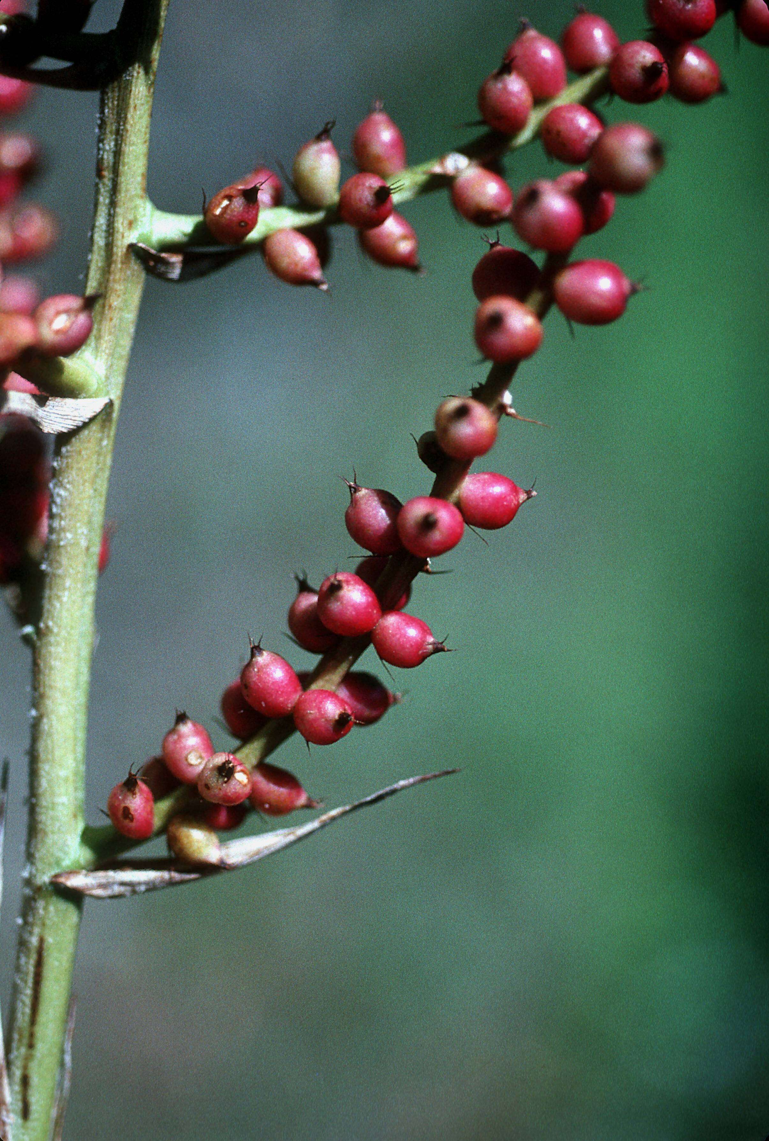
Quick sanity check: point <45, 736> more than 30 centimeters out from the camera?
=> No
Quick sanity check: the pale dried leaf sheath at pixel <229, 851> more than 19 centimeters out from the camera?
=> No
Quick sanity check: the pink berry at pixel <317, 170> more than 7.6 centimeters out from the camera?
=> Yes
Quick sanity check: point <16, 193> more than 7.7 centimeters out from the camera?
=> Yes
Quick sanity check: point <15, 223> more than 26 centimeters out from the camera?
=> No
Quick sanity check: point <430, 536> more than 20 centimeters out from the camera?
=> No
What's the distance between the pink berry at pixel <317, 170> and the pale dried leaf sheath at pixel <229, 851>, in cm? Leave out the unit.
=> 5.0
